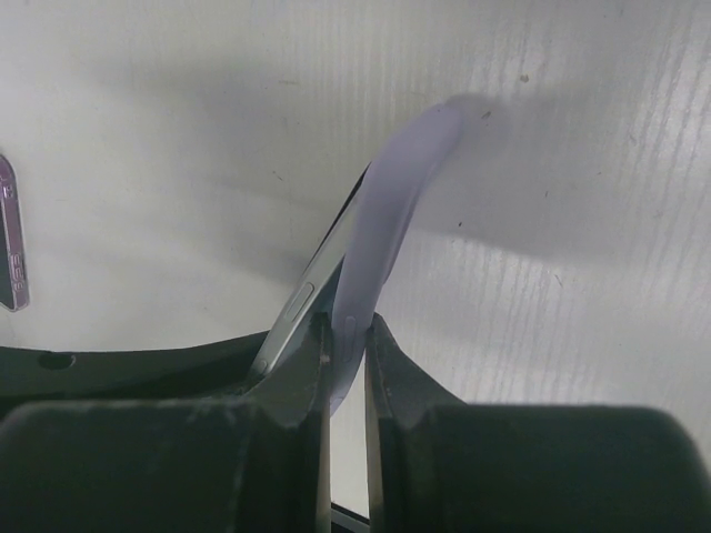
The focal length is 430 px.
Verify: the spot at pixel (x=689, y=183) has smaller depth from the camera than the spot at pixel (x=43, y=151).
Yep
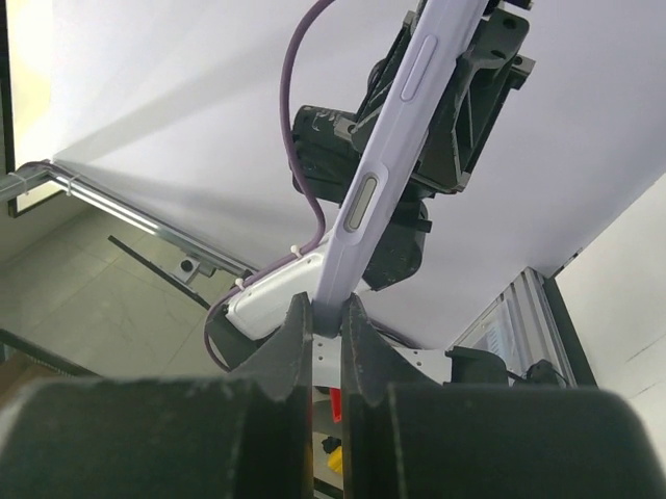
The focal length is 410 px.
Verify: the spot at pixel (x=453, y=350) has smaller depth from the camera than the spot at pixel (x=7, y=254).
Yep
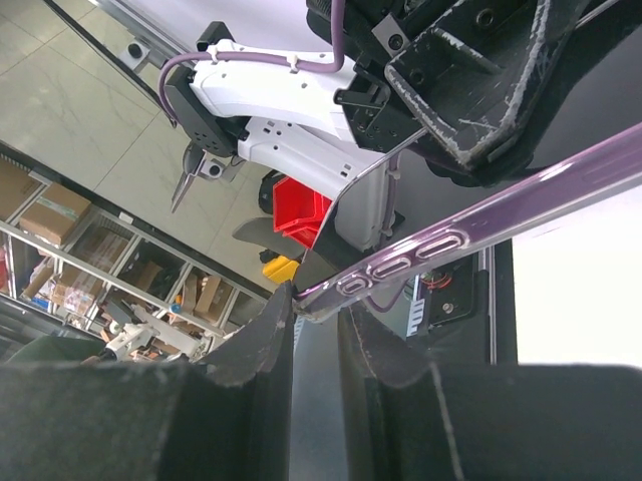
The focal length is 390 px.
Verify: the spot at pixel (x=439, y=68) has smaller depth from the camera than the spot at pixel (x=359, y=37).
Yep
